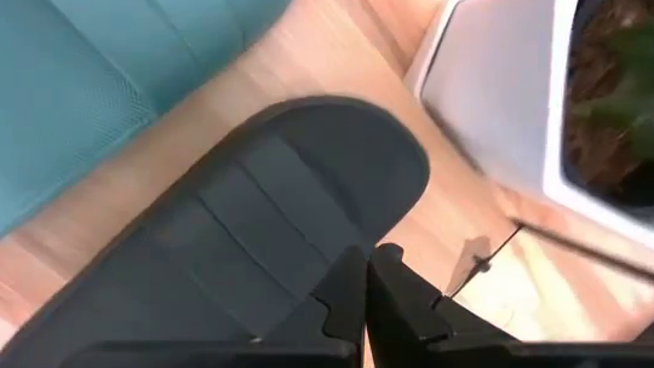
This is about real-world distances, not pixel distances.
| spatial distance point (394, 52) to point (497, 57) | 10 centimetres |
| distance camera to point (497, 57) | 17 centimetres |
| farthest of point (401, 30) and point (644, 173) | point (401, 30) |
